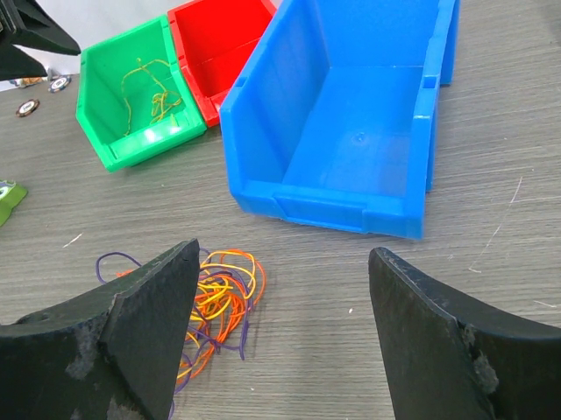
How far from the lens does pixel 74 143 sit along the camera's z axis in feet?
1.711

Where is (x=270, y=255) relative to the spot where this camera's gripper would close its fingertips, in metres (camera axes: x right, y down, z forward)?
(-0.009, 0.022, 0.183)

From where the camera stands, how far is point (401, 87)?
0.395 m

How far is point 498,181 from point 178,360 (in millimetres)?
291

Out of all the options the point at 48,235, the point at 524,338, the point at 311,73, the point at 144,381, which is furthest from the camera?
the point at 48,235

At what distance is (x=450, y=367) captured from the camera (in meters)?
0.074

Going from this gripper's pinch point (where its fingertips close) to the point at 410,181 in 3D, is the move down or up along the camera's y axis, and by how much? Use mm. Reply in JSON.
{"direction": "up", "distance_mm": 36}

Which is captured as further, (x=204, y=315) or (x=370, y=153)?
(x=370, y=153)

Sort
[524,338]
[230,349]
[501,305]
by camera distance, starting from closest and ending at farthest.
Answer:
[524,338], [501,305], [230,349]

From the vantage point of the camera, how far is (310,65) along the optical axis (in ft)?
1.299

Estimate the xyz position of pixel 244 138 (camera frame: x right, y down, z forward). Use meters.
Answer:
(-0.028, -0.056, 0.300)

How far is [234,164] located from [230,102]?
46 mm

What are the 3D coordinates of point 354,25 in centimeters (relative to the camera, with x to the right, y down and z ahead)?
(7.7, -19.0, 38.8)

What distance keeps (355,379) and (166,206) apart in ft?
0.836

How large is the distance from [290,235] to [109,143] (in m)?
0.240

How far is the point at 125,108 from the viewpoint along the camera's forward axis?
20.08 inches

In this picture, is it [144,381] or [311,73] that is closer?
[144,381]

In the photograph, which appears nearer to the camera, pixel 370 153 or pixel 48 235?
pixel 370 153

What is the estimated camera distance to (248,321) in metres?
0.303

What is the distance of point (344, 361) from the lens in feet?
0.870

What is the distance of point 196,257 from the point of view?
0.149 metres

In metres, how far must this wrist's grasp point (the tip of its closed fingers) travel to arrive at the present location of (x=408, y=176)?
0.130

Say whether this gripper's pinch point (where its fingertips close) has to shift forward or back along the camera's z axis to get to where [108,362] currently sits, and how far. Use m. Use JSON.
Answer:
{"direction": "back", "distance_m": 0.072}

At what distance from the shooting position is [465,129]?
347mm

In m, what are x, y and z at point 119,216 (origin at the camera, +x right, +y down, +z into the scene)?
(-0.174, 0.007, 0.413)

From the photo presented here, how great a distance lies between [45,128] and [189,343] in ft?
1.451

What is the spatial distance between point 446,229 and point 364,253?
6.8cm
